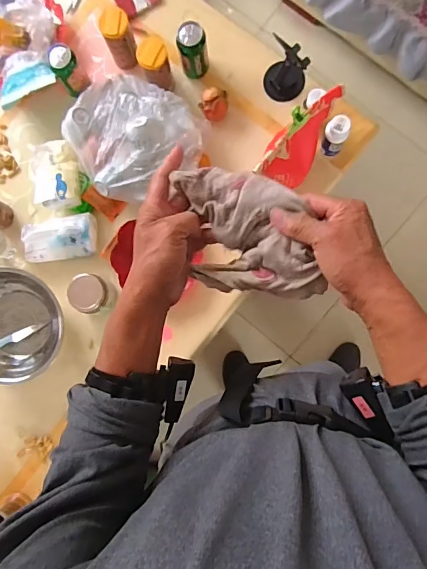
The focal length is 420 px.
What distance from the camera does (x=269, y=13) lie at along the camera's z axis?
62.63 inches

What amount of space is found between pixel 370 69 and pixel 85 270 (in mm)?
1164

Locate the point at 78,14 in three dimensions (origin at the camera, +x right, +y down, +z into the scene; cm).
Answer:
(-33.5, -65.5, 111.0)

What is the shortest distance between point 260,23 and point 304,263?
141.8 cm

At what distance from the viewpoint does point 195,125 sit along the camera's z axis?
1.019 metres

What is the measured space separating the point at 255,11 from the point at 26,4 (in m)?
0.823

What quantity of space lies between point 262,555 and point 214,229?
32.1 cm

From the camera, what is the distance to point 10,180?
1.084m

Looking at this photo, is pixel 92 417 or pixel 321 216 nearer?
pixel 92 417

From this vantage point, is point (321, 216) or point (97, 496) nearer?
point (97, 496)

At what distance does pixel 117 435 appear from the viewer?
0.389 metres

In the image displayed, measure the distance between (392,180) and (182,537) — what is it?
1.561 m

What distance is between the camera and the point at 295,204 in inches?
17.29

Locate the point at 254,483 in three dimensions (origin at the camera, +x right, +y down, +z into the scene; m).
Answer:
(0.031, 0.148, 0.300)

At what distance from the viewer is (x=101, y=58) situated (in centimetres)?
110.8

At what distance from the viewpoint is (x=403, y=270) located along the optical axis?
5.276ft

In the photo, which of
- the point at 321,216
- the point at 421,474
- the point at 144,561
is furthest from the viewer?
the point at 321,216

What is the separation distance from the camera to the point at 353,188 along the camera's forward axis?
168.7 centimetres

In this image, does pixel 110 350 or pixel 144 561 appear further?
pixel 110 350

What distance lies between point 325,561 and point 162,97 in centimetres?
94.9

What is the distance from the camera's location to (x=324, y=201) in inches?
17.01

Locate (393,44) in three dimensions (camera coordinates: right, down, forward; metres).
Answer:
(0.520, -0.685, 1.337)

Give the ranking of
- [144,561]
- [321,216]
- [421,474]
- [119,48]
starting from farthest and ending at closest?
[119,48] > [321,216] > [421,474] > [144,561]
